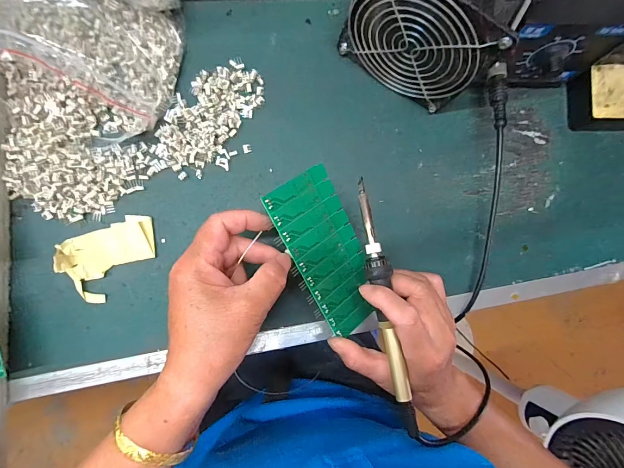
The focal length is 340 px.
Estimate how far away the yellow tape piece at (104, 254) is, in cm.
29.7
